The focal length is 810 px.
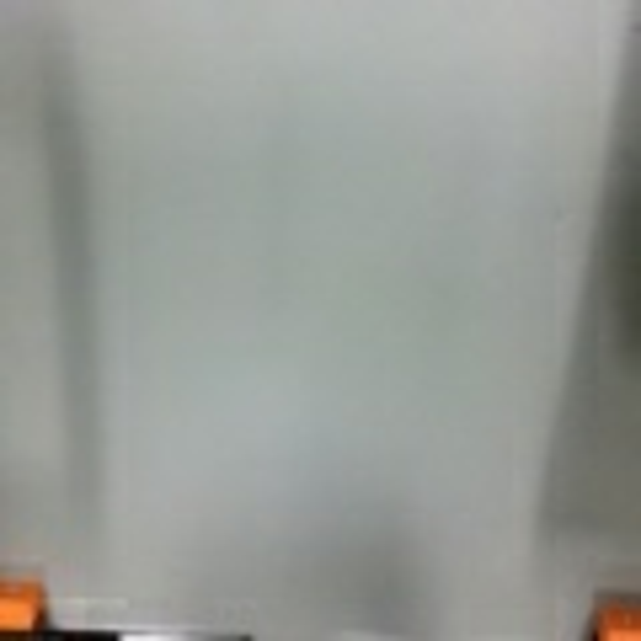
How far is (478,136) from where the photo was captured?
0.30 meters

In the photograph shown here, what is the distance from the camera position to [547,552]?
375 millimetres

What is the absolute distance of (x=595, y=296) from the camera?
0.33m

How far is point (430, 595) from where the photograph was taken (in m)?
0.39

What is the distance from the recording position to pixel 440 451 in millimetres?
356

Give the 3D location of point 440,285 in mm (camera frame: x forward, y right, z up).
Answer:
(327, 38, 24)

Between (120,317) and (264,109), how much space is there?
0.340ft

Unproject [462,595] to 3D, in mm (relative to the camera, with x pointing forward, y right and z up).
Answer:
(386, 55, -118)

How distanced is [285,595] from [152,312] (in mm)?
154

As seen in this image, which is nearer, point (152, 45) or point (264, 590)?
point (152, 45)

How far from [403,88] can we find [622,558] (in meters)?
0.23

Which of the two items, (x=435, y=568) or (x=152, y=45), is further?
(x=435, y=568)

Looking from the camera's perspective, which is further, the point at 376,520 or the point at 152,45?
the point at 376,520

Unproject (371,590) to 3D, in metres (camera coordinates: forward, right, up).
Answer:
(0.386, 0.012, -0.116)

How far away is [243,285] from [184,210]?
3.7 centimetres

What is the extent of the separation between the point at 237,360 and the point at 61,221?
88 millimetres

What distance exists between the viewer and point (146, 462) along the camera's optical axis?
0.36 metres

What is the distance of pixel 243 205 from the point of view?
31.4 cm

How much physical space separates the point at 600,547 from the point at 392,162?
20.1 cm

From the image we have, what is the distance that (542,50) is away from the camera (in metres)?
0.29

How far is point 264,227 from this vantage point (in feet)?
1.04
